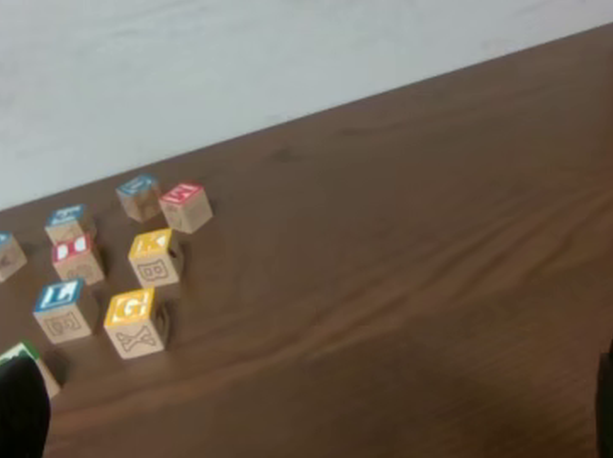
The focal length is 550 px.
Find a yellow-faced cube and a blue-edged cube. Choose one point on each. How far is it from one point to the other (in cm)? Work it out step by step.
Yellow-faced cube: at (138, 323), depth ~ 34.8 cm
Blue-edged cube: at (67, 307), depth ~ 37.5 cm
Difference across the image ~ 5.8 cm
Depth difference = 37.5 - 34.8 = 2.7 cm
Distance = sqrt(difference across the image**2 + depth difference**2) = sqrt(5.8**2 + 2.7**2) = 6.4 cm
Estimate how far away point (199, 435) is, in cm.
29.8
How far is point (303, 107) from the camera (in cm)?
64.3
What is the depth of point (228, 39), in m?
0.585
